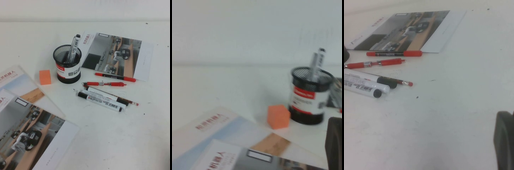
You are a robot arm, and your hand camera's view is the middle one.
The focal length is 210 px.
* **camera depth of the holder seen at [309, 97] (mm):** 411
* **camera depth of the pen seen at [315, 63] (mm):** 417
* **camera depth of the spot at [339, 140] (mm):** 87
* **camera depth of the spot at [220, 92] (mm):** 562
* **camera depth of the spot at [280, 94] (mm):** 572
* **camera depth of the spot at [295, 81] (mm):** 421
